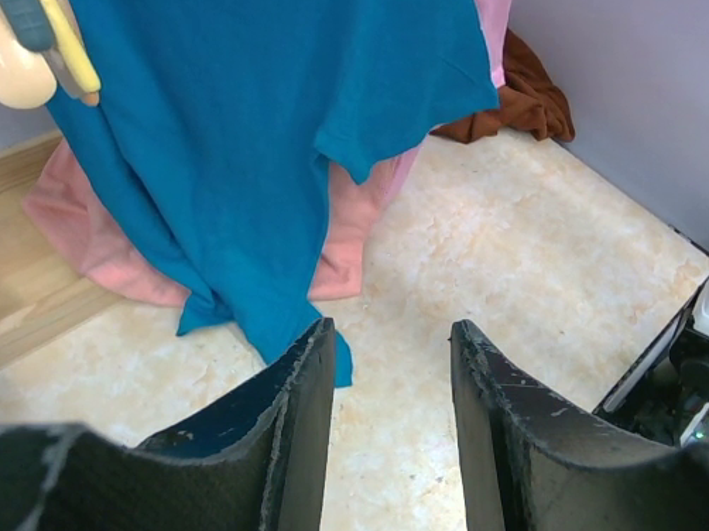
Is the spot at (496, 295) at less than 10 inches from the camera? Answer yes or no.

no

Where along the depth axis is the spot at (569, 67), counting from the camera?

approx. 34.1 inches

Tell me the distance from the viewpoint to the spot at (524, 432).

approx. 2.9 inches

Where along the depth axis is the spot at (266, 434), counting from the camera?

approx. 3.0 inches

